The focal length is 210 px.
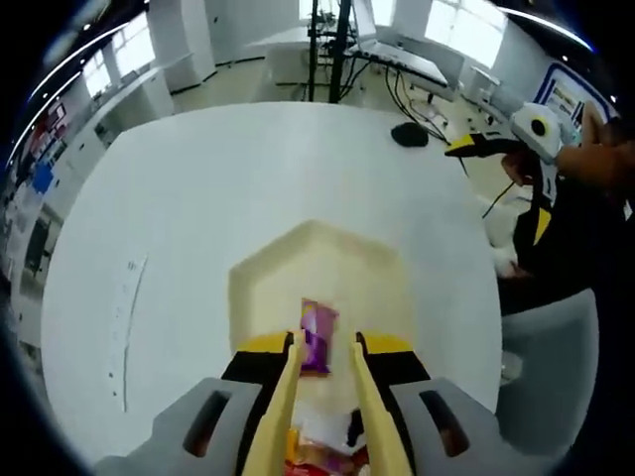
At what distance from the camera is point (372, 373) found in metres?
0.068

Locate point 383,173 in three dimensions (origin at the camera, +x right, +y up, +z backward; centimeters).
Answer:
(10.2, 12.0, -34.1)

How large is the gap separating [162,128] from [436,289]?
78.7cm

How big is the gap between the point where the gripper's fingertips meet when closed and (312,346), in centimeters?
8.5

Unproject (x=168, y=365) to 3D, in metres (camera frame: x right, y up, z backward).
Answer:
(-0.206, -0.162, -0.182)

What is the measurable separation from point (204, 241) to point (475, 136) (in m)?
0.407

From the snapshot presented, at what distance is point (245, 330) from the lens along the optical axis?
0.680ft

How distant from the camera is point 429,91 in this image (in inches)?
60.94

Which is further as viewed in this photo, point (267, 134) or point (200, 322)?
point (267, 134)

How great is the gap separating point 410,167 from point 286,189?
0.762 feet

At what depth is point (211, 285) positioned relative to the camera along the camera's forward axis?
0.239 metres

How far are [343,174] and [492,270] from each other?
30.3cm

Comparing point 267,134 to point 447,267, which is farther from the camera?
point 267,134

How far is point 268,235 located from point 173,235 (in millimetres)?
163

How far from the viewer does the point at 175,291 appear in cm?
23.1

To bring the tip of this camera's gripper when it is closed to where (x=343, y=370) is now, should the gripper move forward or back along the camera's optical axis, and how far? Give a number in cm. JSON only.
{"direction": "forward", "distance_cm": 7.4}

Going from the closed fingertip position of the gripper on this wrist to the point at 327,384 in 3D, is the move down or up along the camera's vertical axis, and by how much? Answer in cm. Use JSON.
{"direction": "down", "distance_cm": 10.4}

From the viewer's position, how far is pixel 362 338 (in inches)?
3.79

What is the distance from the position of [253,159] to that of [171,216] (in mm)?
179

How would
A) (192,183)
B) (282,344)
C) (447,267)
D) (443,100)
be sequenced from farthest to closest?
(443,100) → (192,183) → (447,267) → (282,344)

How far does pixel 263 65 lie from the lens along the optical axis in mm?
2597

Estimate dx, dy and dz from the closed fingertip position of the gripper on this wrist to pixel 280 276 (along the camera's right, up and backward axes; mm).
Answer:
(-50, 10, -121)

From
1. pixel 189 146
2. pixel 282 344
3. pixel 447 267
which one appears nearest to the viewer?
pixel 282 344

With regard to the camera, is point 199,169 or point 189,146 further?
point 189,146

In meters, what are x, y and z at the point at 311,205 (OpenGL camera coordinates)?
(-0.019, 0.053, -0.301)

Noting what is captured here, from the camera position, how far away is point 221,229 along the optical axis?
10.91 inches

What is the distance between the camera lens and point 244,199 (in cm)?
30.2
